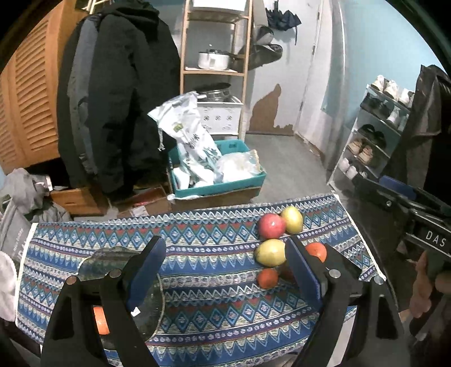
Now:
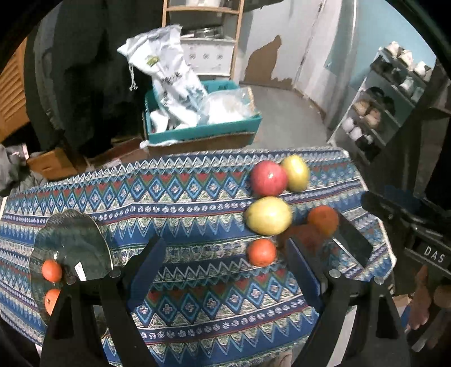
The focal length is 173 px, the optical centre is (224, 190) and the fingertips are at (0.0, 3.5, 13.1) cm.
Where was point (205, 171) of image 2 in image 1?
[224, 222]
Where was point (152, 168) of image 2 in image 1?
[185, 219]
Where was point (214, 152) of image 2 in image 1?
[230, 207]
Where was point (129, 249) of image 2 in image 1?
[170, 278]
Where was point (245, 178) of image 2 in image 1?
[254, 226]
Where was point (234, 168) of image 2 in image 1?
[246, 219]
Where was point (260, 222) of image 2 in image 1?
[266, 257]
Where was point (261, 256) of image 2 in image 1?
[267, 280]
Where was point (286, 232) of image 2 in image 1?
[285, 263]
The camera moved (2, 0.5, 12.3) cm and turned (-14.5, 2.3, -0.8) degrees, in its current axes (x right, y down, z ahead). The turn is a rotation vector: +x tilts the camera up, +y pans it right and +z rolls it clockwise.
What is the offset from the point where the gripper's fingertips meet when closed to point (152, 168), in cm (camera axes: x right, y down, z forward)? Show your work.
Match in image 1: (185, 219)
Lens distortion: too large to triangulate
Depth by eye ≈ 31.3 cm
Right of the camera ≈ -13.8 cm
Down from the camera ≈ -4.2 cm
Offset = (right, down, depth) - fingertips = (-13.8, -4.2, 31.3) - (0.0, 3.5, 13.1) = (-13.8, -7.7, 18.2) cm
If I closed now, would that point be between the fingertips? no
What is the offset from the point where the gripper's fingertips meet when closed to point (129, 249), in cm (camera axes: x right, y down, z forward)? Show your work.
Match in image 1: (170, 278)
Lens distortion: too large to triangulate
Depth by eye ≈ 23.2 cm
Right of the camera ≈ -14.9 cm
Down from the camera ≈ 9.3 cm
Offset = (right, down, depth) - fingertips = (-14.9, 9.3, 23.2) - (0.0, 3.5, 13.1) = (-14.9, 5.8, 10.1) cm
If I closed now, would that point be between the fingertips? no
